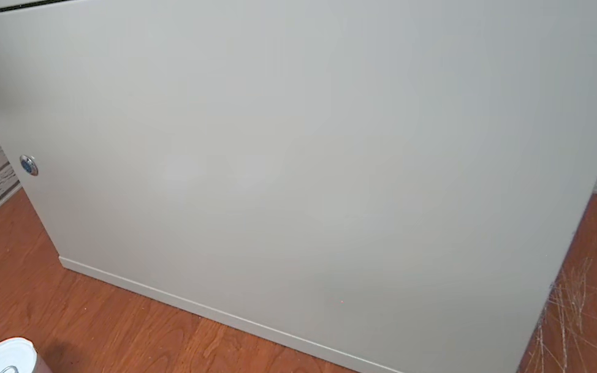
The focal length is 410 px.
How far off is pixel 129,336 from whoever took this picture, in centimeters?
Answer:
44.4
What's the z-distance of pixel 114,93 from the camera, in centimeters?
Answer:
32.5
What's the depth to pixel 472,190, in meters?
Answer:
0.274
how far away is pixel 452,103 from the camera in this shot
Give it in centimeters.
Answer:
25.1
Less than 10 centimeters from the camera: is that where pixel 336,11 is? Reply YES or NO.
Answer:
NO.
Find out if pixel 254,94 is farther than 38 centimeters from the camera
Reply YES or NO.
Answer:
NO.
